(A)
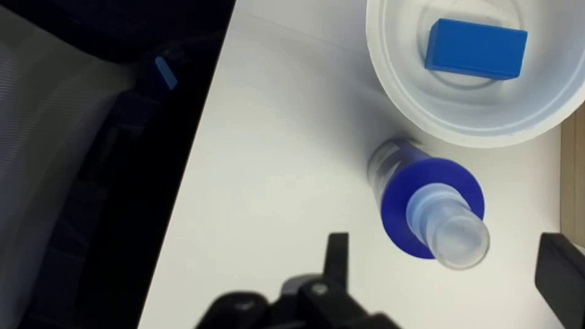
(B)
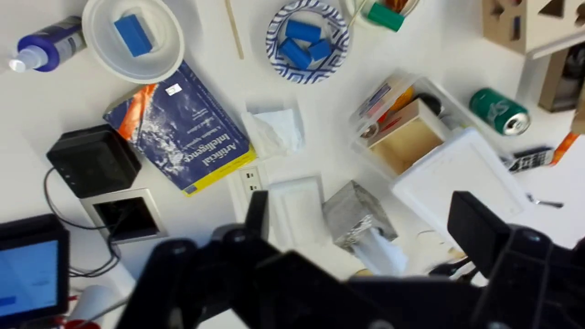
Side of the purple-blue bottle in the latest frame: left.
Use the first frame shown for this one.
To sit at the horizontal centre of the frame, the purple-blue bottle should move left.
